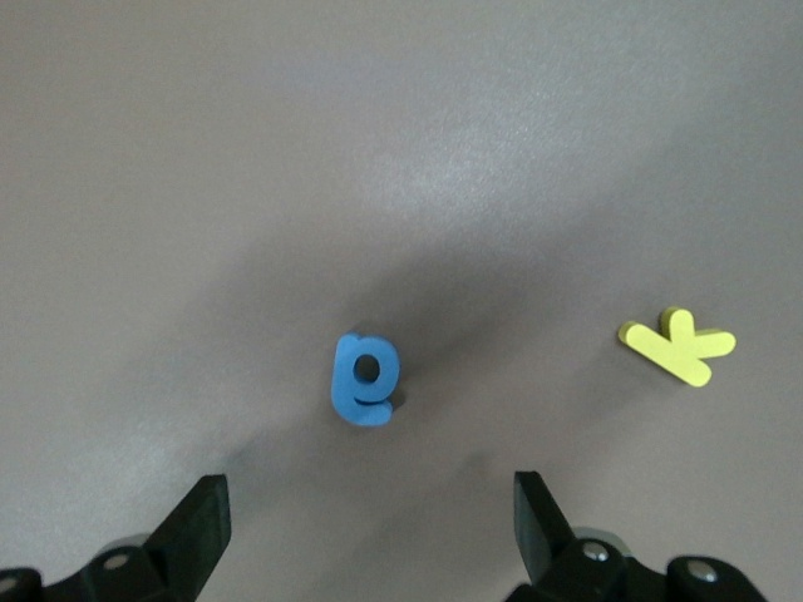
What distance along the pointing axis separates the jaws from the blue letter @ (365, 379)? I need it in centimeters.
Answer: approx. 2.2 cm
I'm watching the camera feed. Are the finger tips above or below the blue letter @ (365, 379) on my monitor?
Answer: below
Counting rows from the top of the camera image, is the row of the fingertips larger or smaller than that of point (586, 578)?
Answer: smaller
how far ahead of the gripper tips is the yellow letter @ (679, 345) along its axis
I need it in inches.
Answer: approx. 0.3 in
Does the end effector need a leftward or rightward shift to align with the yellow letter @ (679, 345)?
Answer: right
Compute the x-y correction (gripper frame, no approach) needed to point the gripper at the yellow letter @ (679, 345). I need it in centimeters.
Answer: 10.6 cm right, 4.4 cm up
